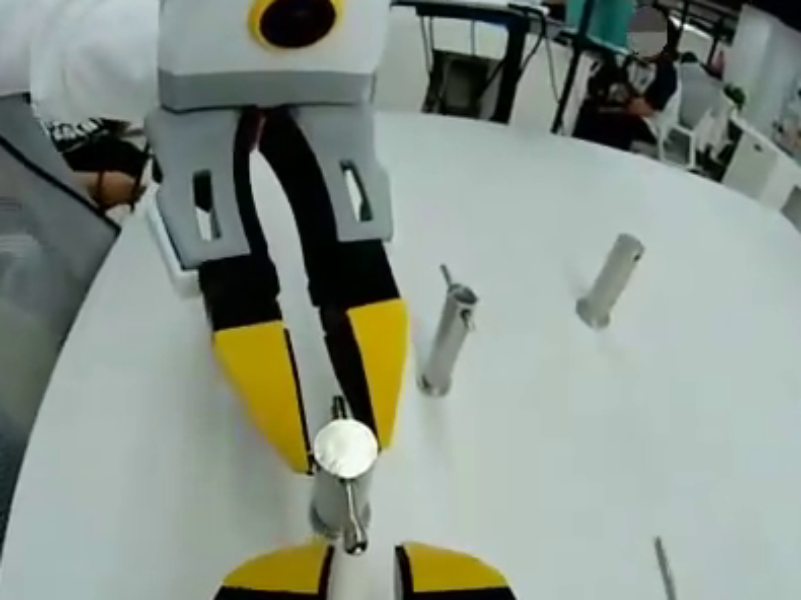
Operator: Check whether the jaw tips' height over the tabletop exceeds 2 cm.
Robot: Yes.
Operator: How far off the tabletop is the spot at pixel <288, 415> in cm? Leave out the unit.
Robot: 7.5
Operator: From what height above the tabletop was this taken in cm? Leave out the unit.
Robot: 17.9
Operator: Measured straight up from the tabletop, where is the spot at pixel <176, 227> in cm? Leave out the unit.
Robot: 11.0
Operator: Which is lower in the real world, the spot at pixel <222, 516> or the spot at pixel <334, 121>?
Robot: spot at pixel <222, 516>
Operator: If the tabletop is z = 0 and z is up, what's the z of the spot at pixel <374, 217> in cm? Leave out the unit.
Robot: 10.0
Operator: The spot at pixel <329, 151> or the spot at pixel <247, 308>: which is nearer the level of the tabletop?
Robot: spot at pixel <247, 308>
